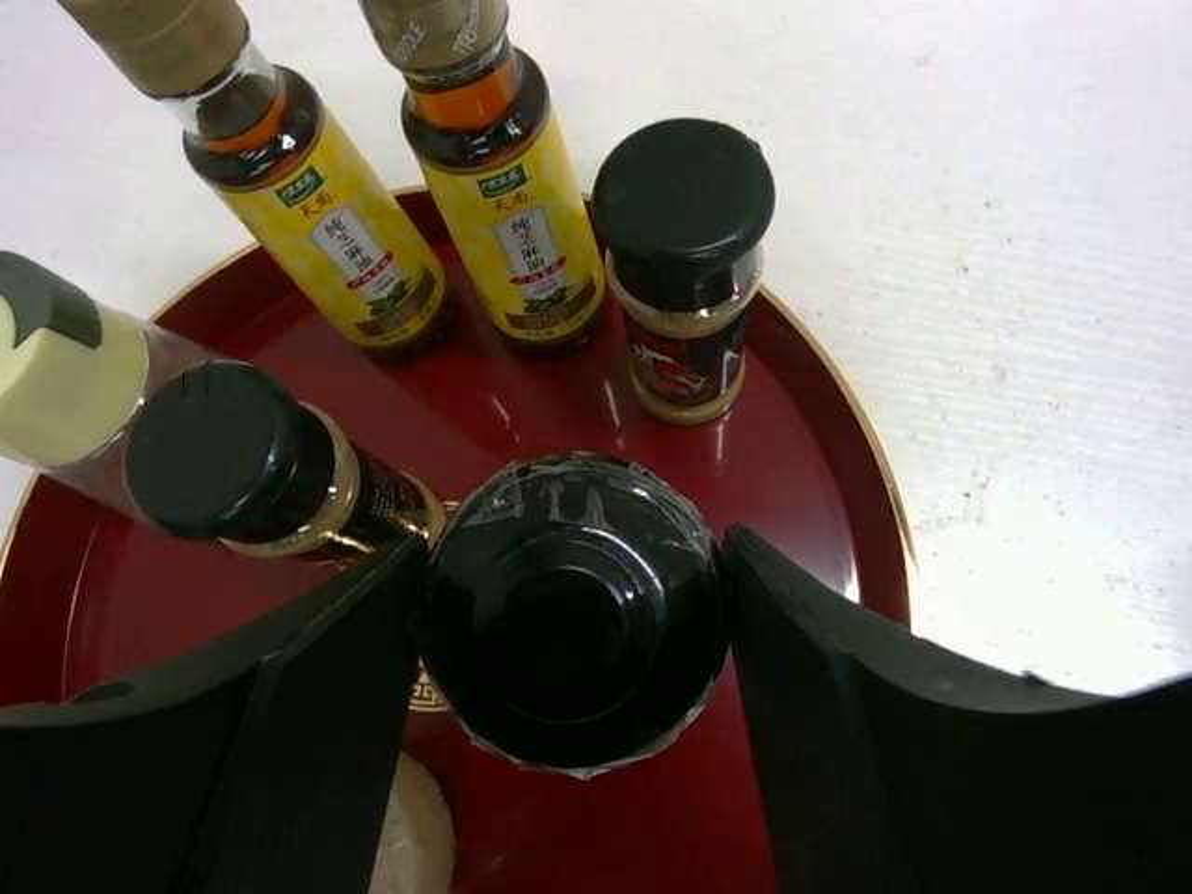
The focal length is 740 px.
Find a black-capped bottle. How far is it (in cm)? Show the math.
Pixel: (572, 624)
Edge pixels: (531, 766), (622, 462)
Apparent size = √((622 − 531)² + (766 − 462)²) = 317 px
True size ≈ 5.5 cm
Depth = focal length × true size ÷ apparent size = 740 × 5.5 ÷ 317 = 12.8 cm
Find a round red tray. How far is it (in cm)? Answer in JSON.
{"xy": [105, 596], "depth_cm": 26.6}
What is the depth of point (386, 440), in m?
0.269
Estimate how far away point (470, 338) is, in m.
0.277
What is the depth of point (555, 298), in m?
0.232
